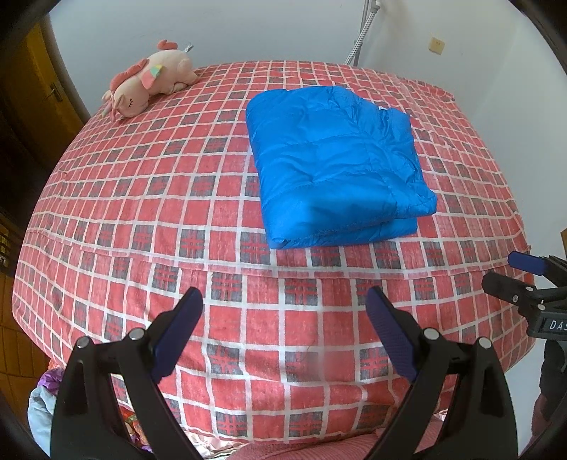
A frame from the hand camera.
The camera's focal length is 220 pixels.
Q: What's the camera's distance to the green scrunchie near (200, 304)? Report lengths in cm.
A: I can't tell, because I don't see any green scrunchie.
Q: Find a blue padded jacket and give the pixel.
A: (336, 166)
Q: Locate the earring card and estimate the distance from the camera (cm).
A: This photo doesn't show any earring card.
